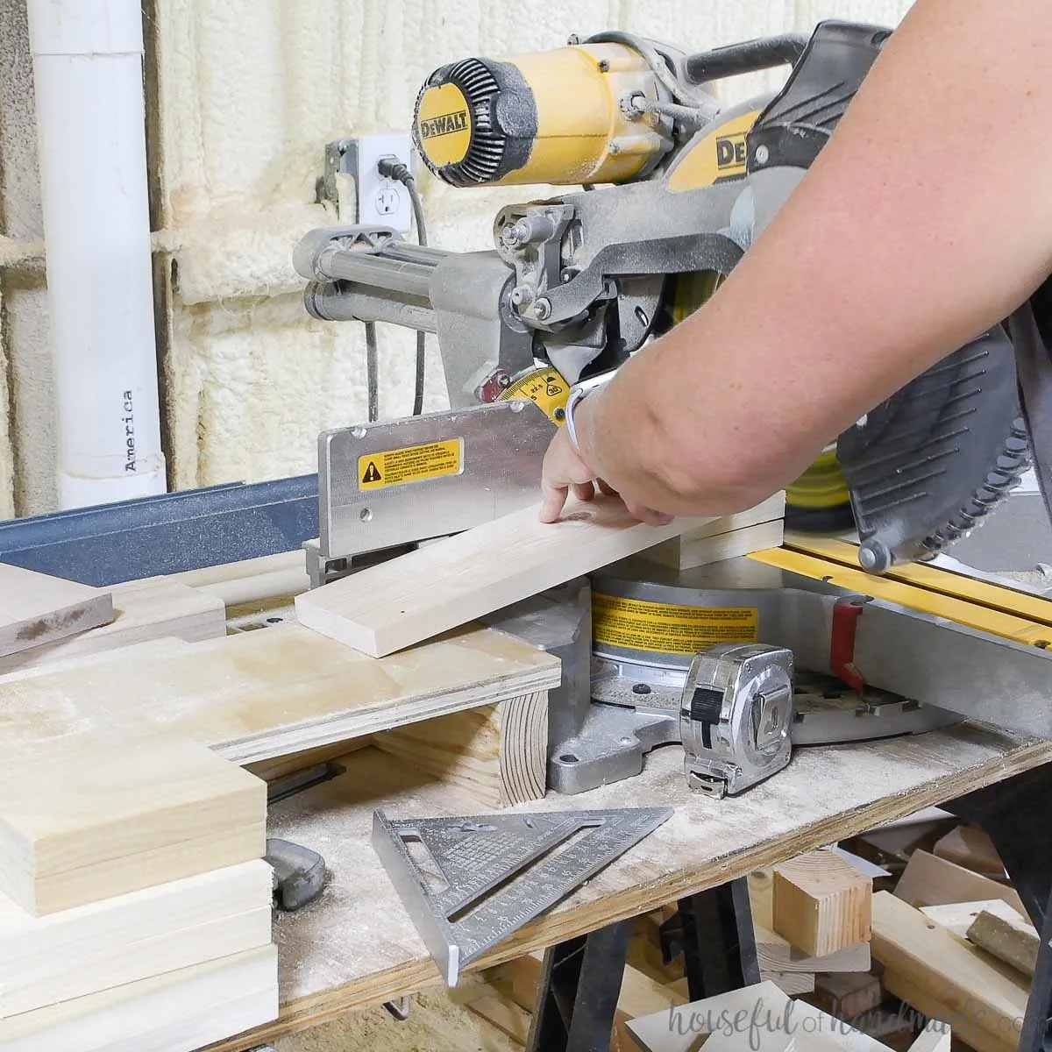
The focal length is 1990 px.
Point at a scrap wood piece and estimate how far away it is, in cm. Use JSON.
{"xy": [475, 574], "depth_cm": 132.7}
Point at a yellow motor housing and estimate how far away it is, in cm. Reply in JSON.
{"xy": [540, 119], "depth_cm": 151.9}
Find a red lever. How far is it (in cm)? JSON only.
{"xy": [846, 642], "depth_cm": 138.1}
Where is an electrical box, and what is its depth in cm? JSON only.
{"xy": [374, 185], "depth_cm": 211.8}
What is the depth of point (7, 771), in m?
1.102
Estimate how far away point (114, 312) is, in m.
1.883
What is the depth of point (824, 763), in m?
1.335
